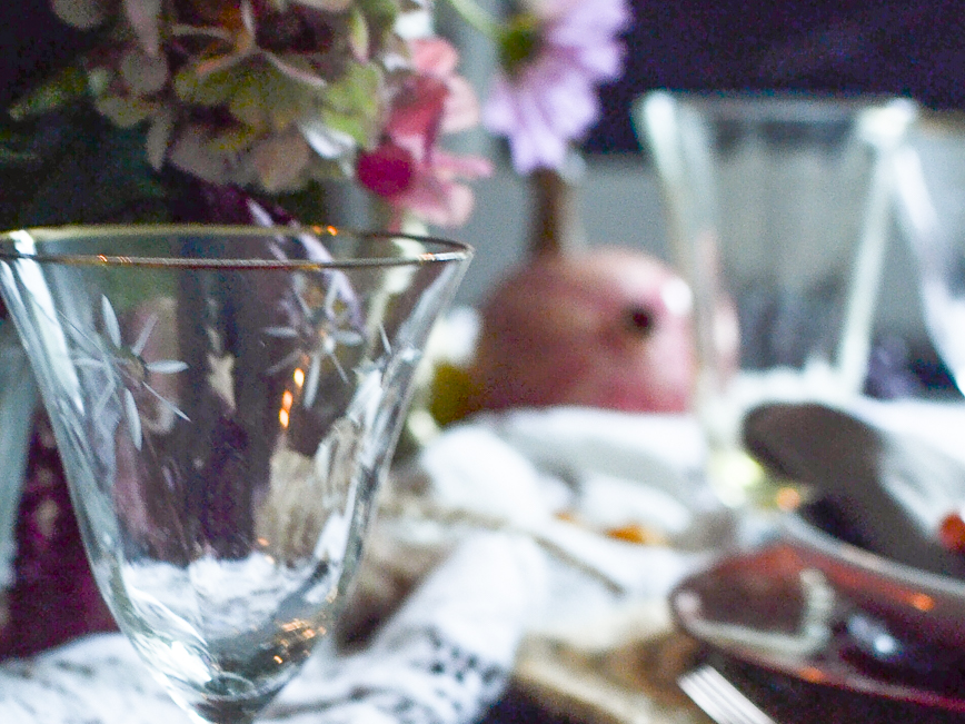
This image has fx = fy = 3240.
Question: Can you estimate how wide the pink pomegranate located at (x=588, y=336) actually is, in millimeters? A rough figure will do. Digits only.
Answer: 74

